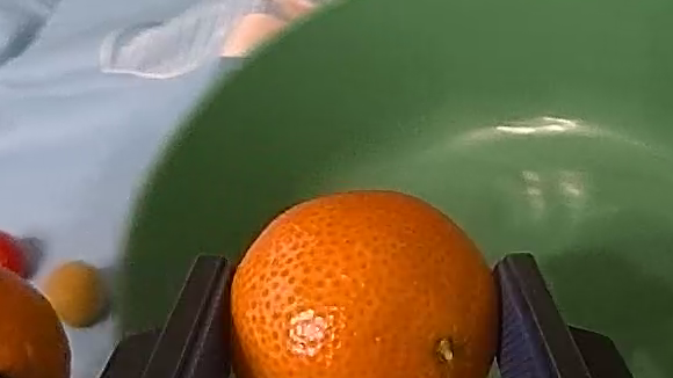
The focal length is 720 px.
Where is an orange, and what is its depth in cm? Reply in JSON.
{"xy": [361, 299], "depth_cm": 9.8}
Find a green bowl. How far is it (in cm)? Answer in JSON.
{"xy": [613, 116], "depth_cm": 24.9}
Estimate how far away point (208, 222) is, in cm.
22.4
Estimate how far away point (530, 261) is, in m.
0.113
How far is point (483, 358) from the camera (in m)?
0.102
